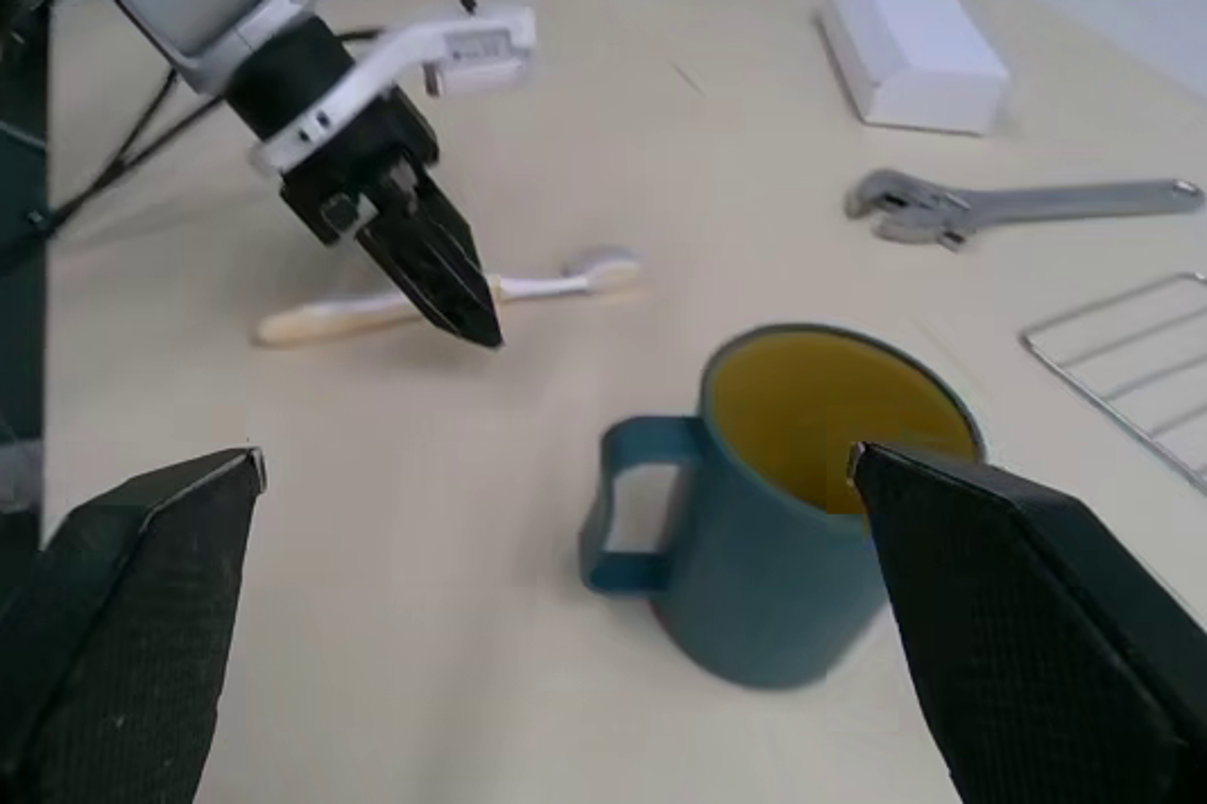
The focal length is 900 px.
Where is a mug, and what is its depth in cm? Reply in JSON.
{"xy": [766, 585], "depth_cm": 25.6}
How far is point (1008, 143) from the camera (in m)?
0.586
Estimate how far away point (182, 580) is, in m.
0.078
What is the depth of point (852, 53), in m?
0.612
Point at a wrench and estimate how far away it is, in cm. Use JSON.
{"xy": [922, 211], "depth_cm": 49.1}
